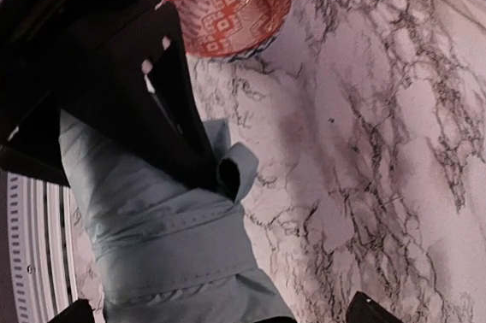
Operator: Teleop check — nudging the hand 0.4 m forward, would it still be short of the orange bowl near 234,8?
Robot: No.
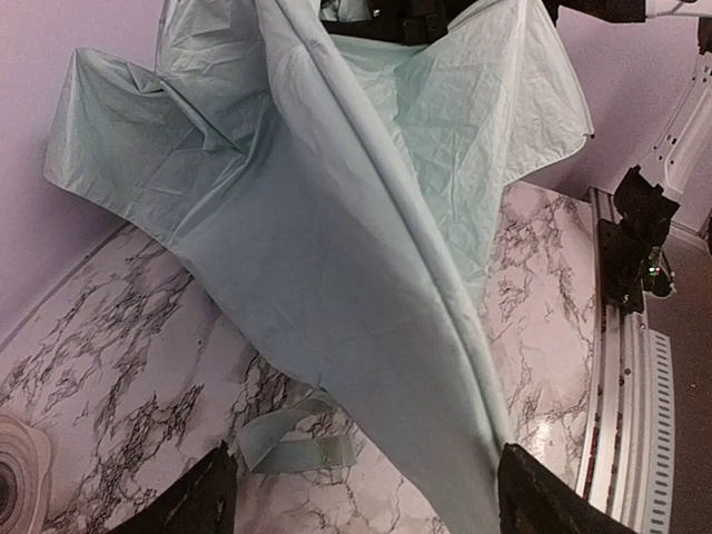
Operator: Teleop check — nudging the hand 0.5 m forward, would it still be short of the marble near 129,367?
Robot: No.
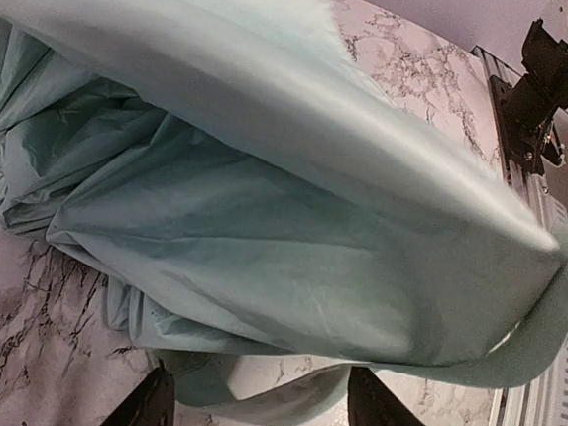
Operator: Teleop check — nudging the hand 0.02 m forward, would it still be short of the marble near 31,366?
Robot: Yes.
